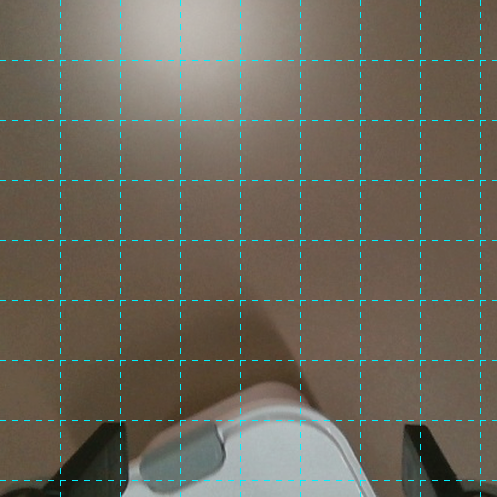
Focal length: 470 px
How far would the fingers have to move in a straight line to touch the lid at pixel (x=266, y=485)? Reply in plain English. 229 mm from the fingertips.
